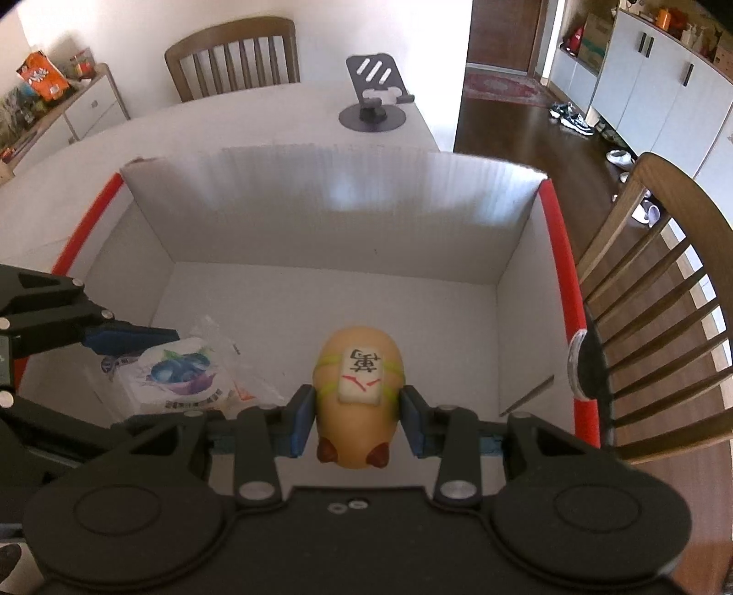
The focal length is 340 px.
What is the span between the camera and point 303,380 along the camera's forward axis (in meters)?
0.218

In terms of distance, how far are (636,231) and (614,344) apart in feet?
4.083

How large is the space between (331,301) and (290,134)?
0.804ft

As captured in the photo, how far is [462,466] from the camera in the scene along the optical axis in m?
0.065

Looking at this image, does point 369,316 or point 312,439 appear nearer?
point 312,439

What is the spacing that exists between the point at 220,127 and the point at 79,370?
0.368 m

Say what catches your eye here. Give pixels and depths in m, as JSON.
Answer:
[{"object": "phone stand", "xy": [374, 103], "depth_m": 0.313}, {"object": "round tan toy", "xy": [360, 393], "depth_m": 0.125}, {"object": "table", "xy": [274, 119], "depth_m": 0.385}]

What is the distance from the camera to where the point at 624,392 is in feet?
1.542

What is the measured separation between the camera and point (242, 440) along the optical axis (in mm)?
74

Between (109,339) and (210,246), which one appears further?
(210,246)

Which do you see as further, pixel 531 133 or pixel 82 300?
pixel 531 133

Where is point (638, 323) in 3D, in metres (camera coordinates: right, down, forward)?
(0.499, 0.017, 0.460)

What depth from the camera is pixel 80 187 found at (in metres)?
0.365

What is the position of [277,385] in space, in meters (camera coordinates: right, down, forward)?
(-0.053, 0.047, 0.216)

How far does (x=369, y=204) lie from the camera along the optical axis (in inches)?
7.74

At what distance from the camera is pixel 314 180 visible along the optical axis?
0.609ft

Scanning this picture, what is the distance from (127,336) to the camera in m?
0.144

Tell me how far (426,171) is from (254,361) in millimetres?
163
